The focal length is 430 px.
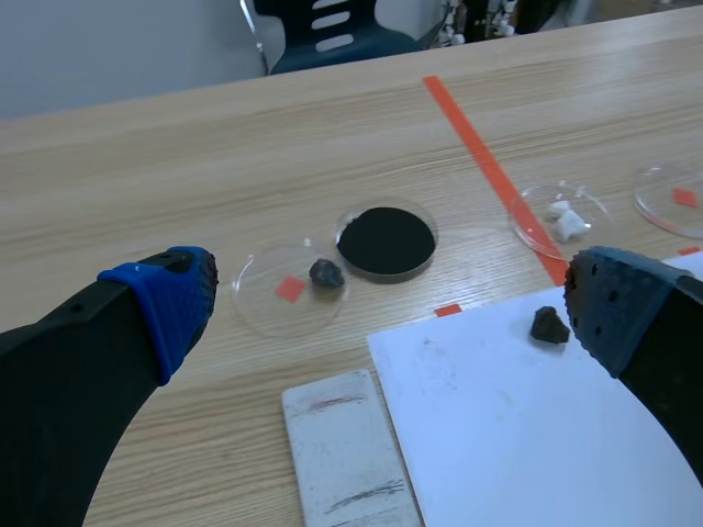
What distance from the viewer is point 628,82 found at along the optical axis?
519mm

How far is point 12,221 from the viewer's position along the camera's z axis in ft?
1.336

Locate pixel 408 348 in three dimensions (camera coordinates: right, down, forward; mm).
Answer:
(38, 56, 315)

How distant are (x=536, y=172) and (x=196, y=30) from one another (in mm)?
936

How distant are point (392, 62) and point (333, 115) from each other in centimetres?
14.0

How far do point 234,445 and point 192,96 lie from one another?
0.431 metres

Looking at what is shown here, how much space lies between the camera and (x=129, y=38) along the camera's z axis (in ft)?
3.215

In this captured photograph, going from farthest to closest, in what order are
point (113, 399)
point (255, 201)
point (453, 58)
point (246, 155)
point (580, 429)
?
point (453, 58)
point (246, 155)
point (255, 201)
point (580, 429)
point (113, 399)

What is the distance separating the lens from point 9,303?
13.80 inches

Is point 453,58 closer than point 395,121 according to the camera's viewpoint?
No

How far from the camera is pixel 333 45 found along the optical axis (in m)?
1.167

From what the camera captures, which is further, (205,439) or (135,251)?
(135,251)

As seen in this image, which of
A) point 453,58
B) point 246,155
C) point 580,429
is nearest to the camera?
point 580,429

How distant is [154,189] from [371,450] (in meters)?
0.328

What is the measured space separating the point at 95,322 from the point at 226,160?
409mm

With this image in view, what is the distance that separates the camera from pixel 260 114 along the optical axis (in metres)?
0.498

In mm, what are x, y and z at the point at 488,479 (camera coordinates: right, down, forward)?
(81, 127, 261)

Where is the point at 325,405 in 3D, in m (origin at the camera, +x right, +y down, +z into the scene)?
(-0.020, 0.089, 0.284)

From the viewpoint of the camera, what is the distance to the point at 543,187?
41.2 cm

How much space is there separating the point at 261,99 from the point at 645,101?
1.473 ft

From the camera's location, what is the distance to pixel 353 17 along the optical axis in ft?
3.715

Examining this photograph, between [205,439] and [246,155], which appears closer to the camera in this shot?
[205,439]

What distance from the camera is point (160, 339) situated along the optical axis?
8.9 cm
